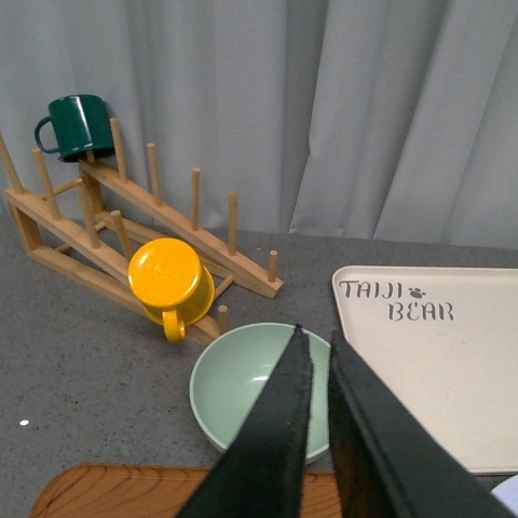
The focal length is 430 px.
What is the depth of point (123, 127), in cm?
56.1
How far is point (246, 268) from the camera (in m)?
0.519
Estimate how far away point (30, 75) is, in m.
0.531
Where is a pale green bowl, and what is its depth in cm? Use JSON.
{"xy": [232, 371], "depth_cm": 39.5}
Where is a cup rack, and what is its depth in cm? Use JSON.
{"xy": [32, 210], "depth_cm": 48.2}
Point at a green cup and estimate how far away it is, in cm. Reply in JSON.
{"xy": [79, 118], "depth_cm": 52.6}
